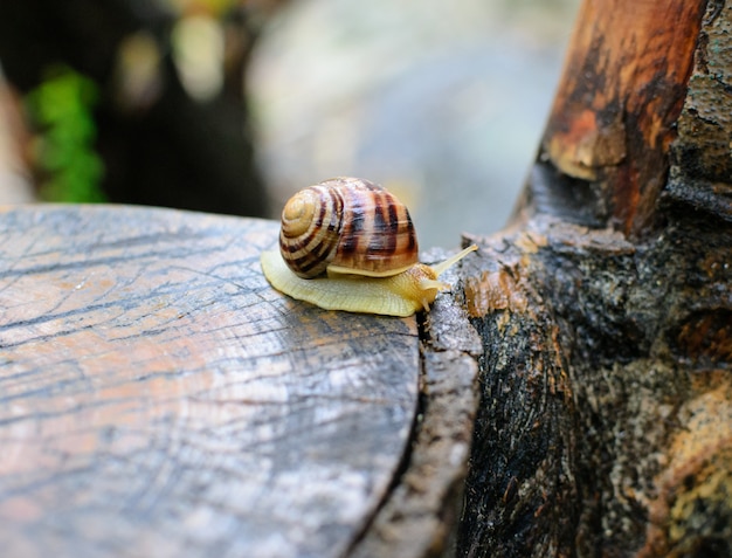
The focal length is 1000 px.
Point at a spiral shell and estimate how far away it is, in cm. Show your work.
Pixel: (346, 231)
Endpoints: (282, 226), (415, 235)
Size in the image = √((415 - 282)² + (235 - 226)²) = 133 px
Physical size ≈ 2.2 cm
Depth = focal length · physical size / size in the image = 1000 · 2.2 / 133 = 16.5 cm
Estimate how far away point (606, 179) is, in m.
0.18
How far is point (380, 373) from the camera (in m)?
0.15
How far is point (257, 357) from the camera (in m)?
0.15
